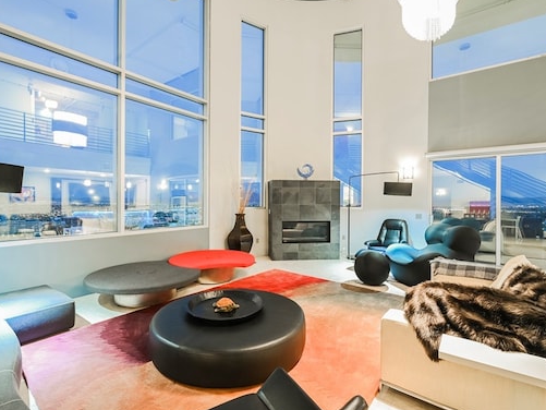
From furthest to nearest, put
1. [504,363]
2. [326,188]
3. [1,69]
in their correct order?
[326,188] > [1,69] > [504,363]

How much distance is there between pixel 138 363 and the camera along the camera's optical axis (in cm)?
238

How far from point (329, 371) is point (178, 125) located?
486 cm

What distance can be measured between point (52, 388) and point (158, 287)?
4.71 ft

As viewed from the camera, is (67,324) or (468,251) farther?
(468,251)

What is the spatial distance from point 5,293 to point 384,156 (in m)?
7.00

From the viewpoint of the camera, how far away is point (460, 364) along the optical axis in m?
1.80

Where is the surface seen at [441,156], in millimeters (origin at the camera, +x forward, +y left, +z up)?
(6090, -3561, 1027)

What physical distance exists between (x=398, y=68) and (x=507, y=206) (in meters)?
3.68

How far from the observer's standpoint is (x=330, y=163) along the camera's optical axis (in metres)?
7.32

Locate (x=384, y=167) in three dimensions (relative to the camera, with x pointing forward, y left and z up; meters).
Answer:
(6.75, -2.61, 0.89)

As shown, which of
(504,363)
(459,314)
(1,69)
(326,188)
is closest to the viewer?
(504,363)

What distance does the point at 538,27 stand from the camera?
5.34m

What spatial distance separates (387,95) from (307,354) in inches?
242

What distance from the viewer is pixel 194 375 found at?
2.02m

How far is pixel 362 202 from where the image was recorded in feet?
23.1

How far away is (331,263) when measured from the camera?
245 inches

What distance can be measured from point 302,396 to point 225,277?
11.7 feet

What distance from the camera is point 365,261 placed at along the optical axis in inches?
176

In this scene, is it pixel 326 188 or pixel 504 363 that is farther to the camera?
pixel 326 188

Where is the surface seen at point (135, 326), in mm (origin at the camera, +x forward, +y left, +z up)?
(3058, 1490, -1315)

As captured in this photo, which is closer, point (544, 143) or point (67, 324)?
point (67, 324)

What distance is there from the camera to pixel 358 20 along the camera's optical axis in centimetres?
699
